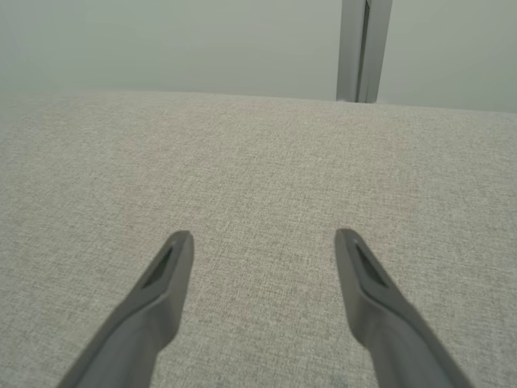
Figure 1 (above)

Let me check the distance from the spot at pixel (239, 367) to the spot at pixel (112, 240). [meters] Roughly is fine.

roughly 0.11 m

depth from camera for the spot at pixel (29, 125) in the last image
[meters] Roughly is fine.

I'd estimate 0.37 m.

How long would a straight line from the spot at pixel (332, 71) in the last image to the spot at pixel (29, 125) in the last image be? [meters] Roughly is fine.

Close to 0.49 m.

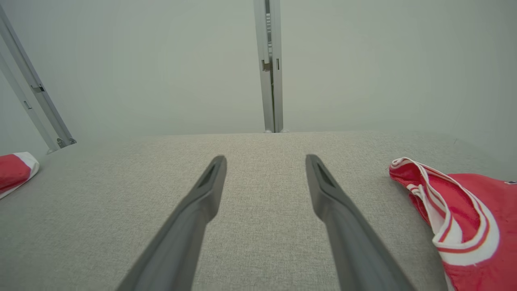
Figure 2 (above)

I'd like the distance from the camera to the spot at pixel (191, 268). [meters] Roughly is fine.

It's roughly 0.06 m from the lens.

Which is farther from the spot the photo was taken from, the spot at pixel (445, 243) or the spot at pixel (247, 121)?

The spot at pixel (247, 121) is the more distant one.

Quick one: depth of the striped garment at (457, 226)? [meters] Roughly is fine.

It's roughly 0.18 m from the lens.

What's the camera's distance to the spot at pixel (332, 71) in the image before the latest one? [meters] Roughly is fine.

0.65 m or so.

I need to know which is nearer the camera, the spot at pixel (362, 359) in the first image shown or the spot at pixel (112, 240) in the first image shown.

The spot at pixel (362, 359) in the first image shown is nearer the lens.

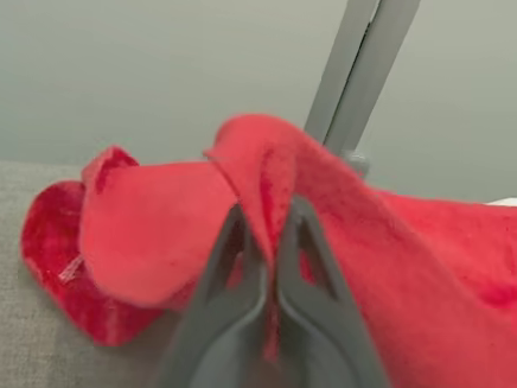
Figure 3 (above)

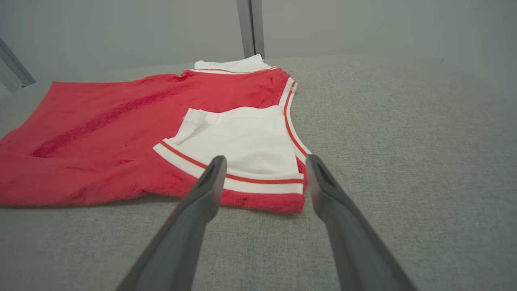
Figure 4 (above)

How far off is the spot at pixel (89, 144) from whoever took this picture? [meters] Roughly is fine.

The depth is 0.24 m.

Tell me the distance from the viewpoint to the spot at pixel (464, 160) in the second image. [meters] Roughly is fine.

It's 0.33 m away.

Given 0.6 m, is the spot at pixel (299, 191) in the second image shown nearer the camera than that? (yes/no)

yes

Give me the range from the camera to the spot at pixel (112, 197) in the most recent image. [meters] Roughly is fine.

0.18 m.

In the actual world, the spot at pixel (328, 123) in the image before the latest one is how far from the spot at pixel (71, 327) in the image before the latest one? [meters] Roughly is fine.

roughly 0.47 m

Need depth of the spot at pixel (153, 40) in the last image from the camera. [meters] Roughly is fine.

It's roughly 0.70 m from the lens.

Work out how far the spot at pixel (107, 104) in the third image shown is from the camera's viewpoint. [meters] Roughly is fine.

About 0.59 m.

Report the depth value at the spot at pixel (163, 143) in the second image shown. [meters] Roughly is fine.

It's about 0.48 m away.

